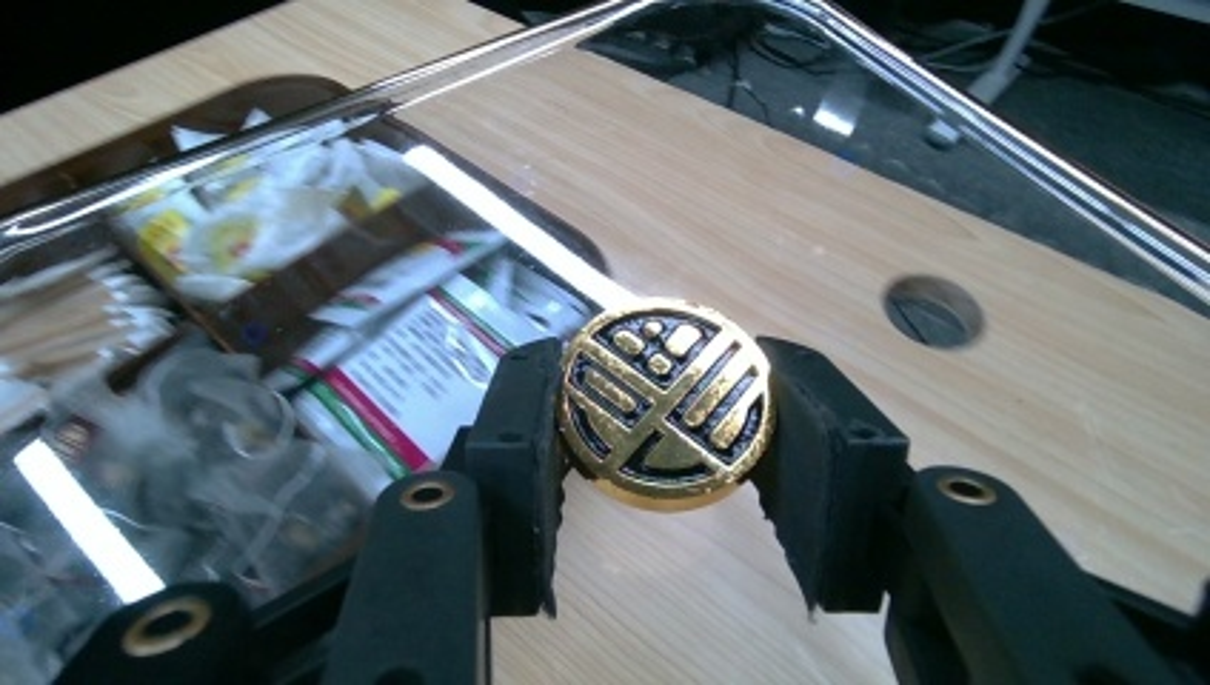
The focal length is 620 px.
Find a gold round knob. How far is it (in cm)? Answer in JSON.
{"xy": [666, 406], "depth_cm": 9.1}
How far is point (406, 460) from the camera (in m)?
0.210
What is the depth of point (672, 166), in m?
0.386
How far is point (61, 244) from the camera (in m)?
0.282
